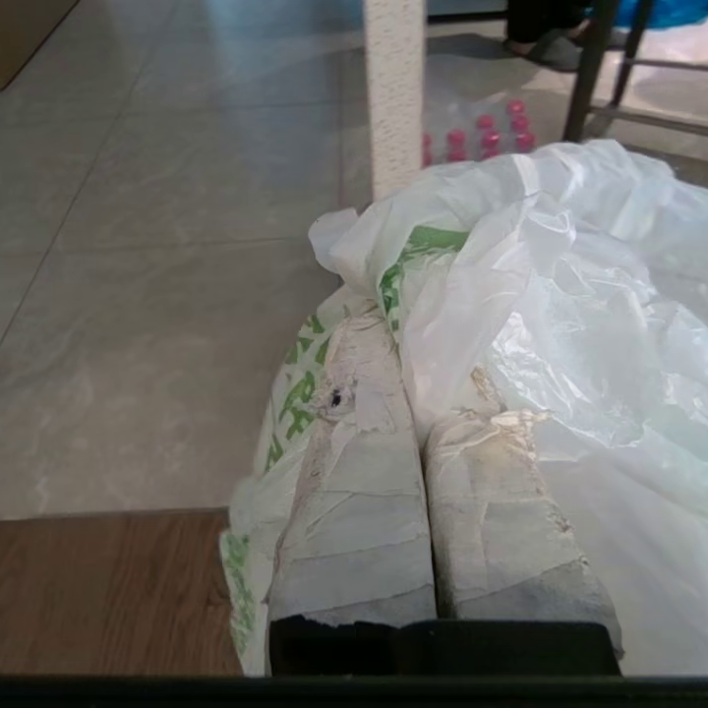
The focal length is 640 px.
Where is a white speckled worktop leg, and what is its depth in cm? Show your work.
Location: (393, 60)
Opposite edges: (369, 100), (422, 97)
Size in the image = √((422 - 369)² + (100 - 97)²) = 53 px
True size ≈ 4.0 cm
Distance from the camera = focal length · true size / size in the image = 640 · 4.0 / 53 = 48.3 cm
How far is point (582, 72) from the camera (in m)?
1.256
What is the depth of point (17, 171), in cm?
153.9
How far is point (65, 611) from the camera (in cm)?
77.8
